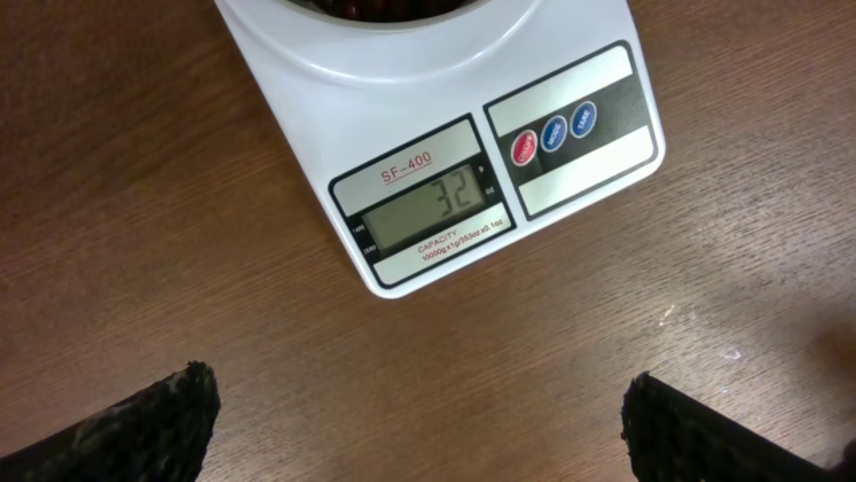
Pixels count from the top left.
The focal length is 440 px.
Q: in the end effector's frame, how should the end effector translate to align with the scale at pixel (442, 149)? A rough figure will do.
The in-plane displacement between the gripper axis and the scale at pixel (442, 149) amounts to 1 cm to the right and 3 cm up.
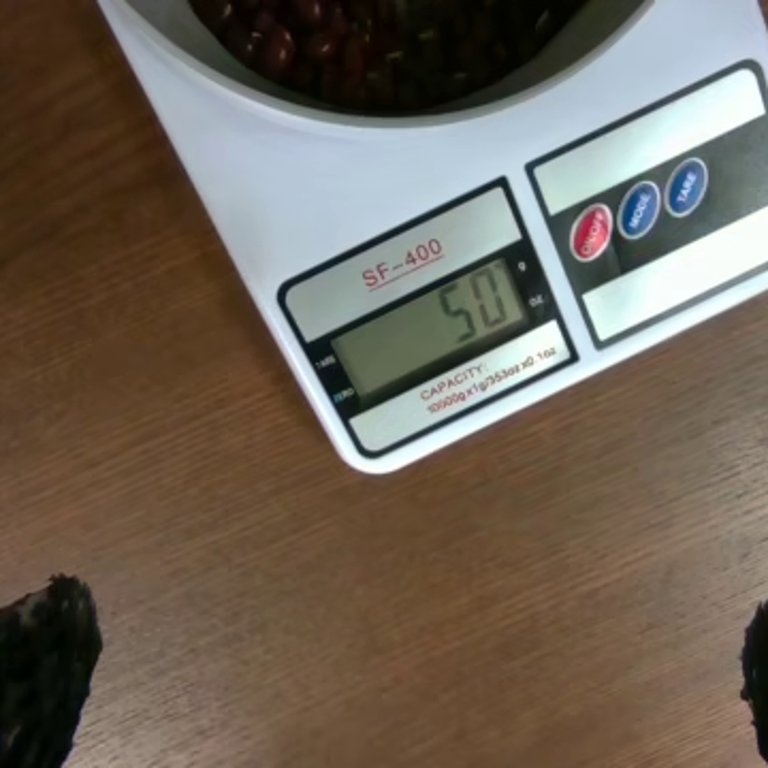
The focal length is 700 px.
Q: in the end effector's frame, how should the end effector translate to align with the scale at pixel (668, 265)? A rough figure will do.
The in-plane displacement between the gripper axis and the scale at pixel (668, 265) amounts to 7 cm to the right and 2 cm up.
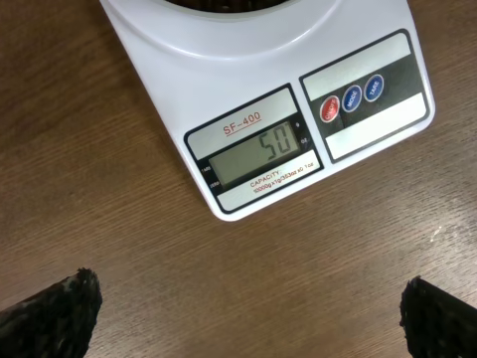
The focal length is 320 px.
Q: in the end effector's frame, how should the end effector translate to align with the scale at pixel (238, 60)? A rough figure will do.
The in-plane displacement between the gripper axis and the scale amounts to 1 cm to the left and 5 cm up.
